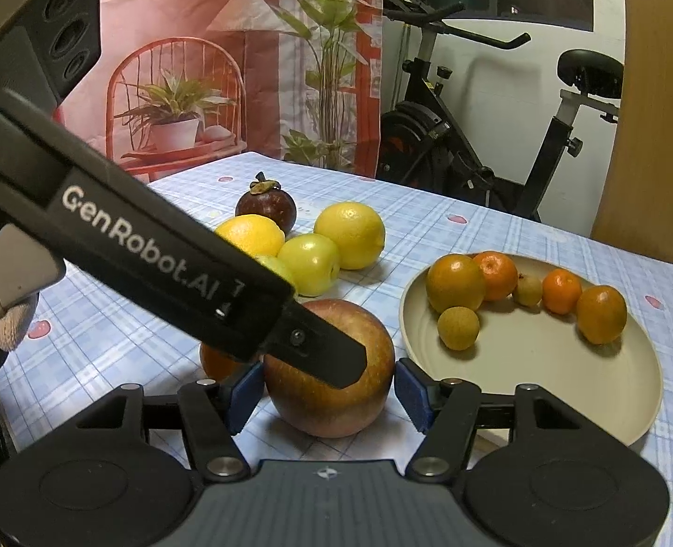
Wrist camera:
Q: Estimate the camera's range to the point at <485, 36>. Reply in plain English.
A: The depth is 41.1 inches.
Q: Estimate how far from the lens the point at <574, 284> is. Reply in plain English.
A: It's 8.8 inches away.
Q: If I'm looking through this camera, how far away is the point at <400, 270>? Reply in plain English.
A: Close to 11.6 inches.
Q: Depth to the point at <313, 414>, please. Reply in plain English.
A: Roughly 4.7 inches from the viewpoint.
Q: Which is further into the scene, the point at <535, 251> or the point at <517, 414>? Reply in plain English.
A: The point at <535, 251> is deeper.
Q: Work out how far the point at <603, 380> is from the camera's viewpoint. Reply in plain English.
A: I'd say 6.8 inches.
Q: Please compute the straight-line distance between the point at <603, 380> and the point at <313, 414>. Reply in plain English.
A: That's roughly 7.7 inches.
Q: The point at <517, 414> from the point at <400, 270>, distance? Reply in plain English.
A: Roughly 9.0 inches in a straight line.
